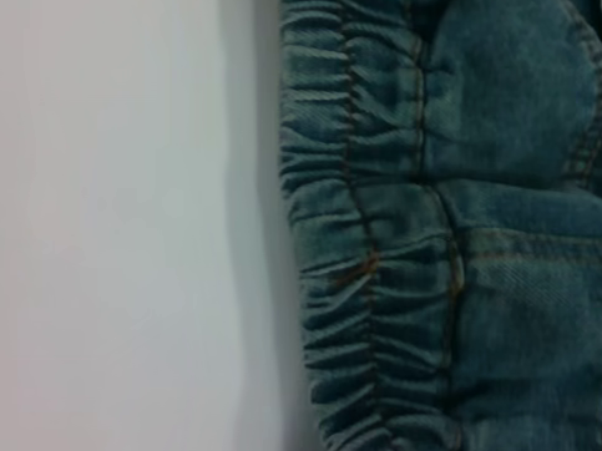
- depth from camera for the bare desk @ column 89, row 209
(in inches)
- 7.0 in
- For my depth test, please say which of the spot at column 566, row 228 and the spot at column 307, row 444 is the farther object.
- The spot at column 566, row 228
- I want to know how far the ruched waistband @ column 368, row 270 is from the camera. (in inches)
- 7.9 in
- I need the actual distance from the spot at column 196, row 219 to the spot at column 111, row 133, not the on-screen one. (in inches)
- 1.1 in
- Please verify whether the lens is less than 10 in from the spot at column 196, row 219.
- Yes
